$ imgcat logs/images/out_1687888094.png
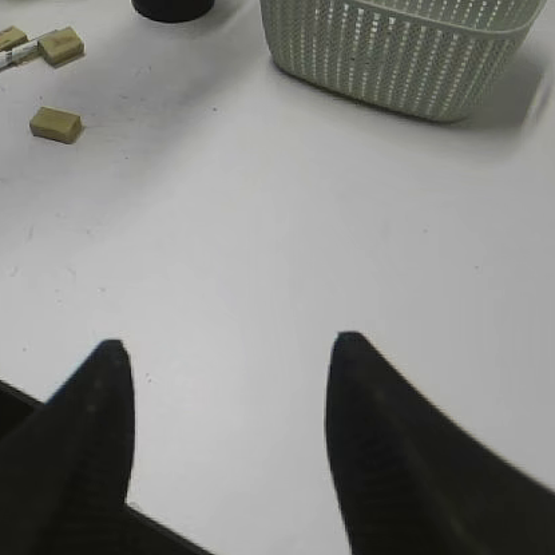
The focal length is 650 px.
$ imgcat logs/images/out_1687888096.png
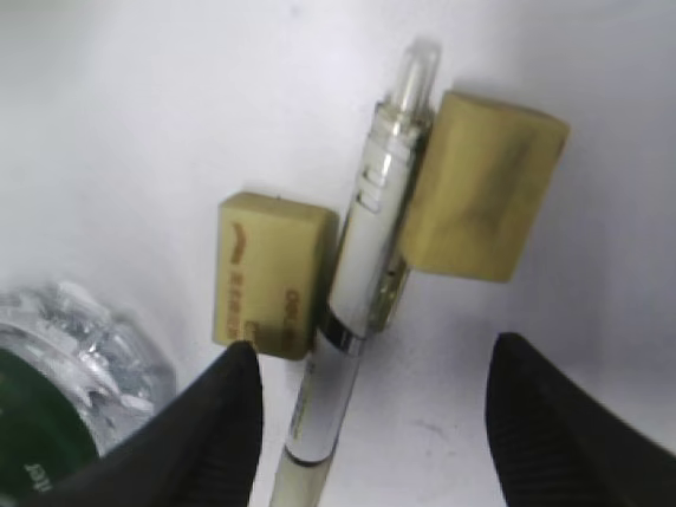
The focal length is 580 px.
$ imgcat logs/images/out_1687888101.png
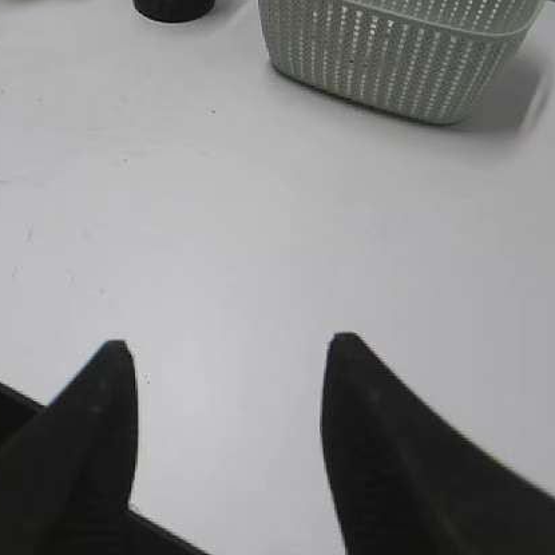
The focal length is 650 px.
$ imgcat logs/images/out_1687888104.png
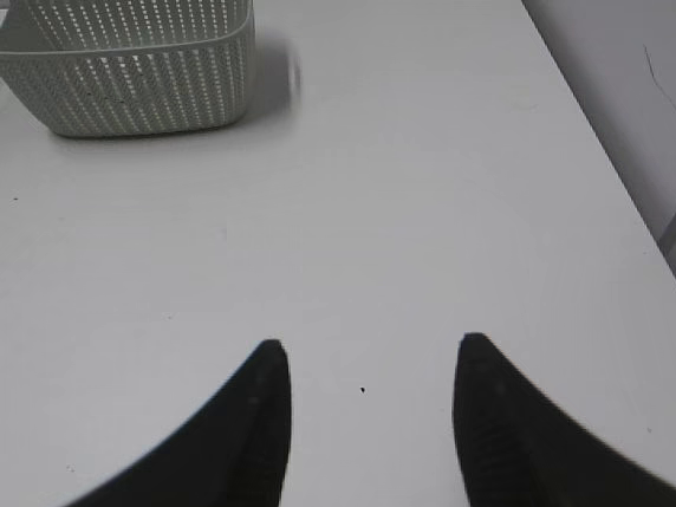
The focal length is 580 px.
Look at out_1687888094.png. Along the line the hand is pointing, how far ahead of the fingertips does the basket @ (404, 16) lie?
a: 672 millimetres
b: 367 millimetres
b
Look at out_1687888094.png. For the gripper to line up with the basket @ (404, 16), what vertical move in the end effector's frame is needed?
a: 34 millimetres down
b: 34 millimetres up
b
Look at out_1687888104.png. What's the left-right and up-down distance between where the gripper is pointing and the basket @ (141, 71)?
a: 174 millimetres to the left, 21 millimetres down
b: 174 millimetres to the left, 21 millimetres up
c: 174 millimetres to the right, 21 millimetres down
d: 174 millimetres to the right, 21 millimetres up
b
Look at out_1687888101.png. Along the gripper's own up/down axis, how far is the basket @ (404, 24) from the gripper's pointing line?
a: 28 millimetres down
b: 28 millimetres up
b
